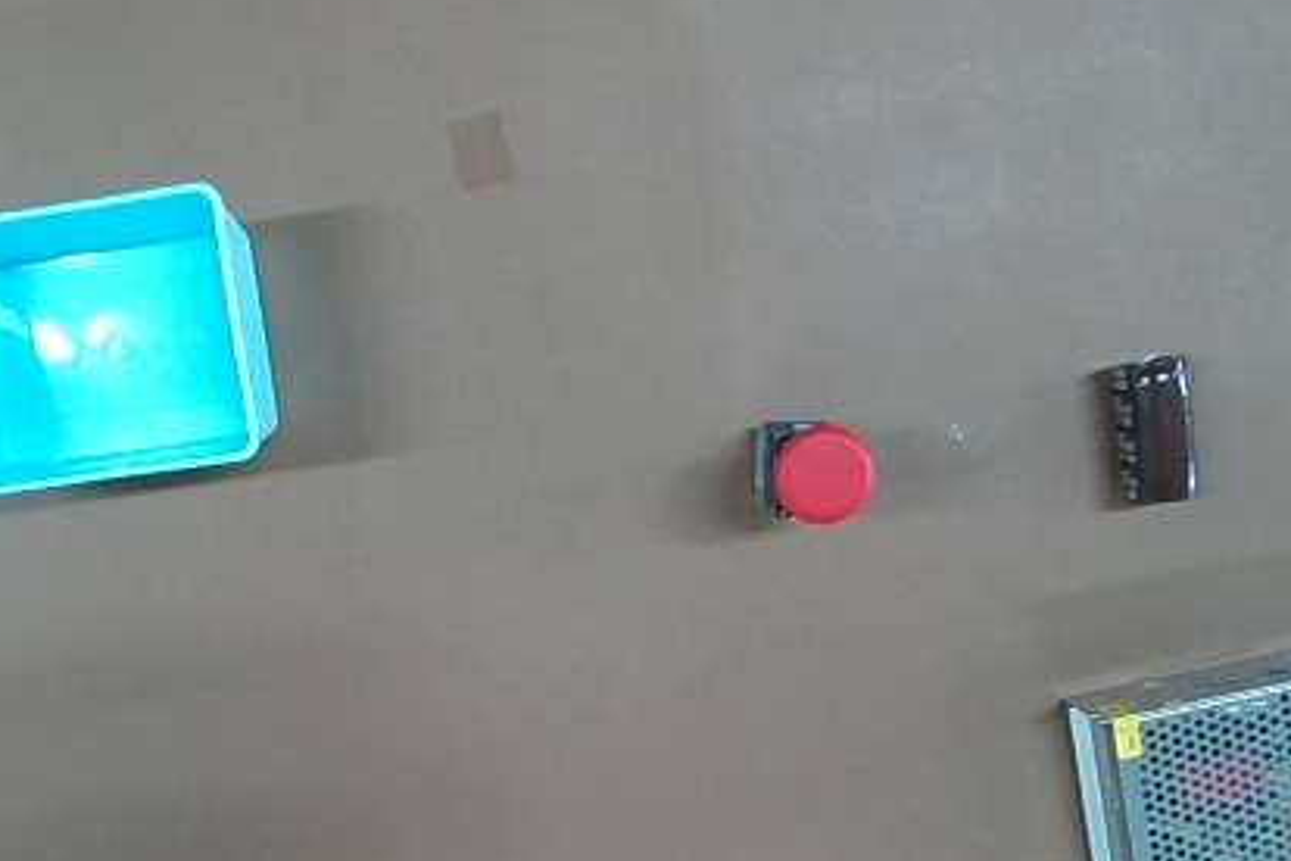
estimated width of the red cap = 38mm
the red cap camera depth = 464mm
